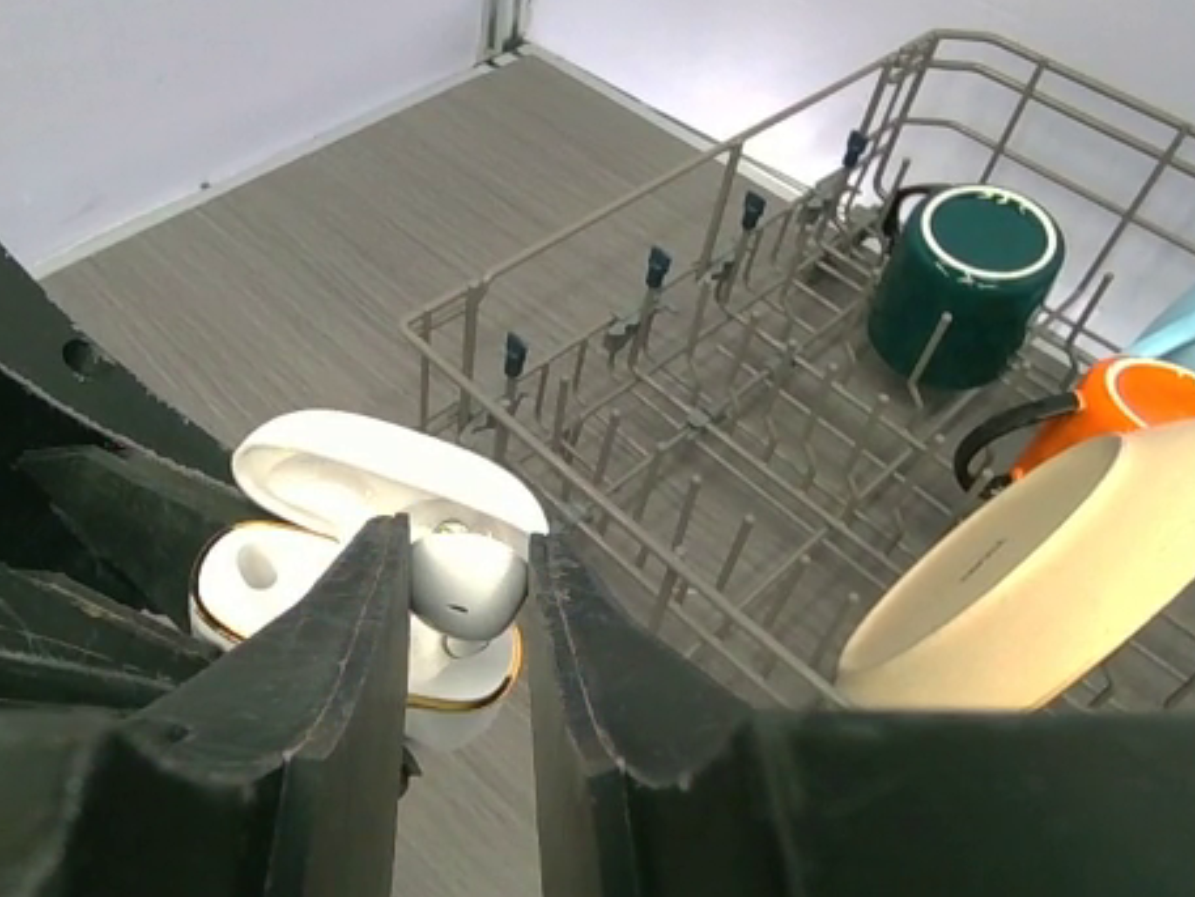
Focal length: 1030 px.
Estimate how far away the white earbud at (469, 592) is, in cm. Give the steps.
True span ≈ 1.6 cm
Opposite edges: (469, 534), (469, 642)
Span in the image = 642 − 534 = 108 px
Distance = focal length × true span / span in the image = 1030 × 1.6 / 108 = 15.3 cm
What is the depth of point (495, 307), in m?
0.661
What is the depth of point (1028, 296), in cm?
53.3
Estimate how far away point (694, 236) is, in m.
0.722
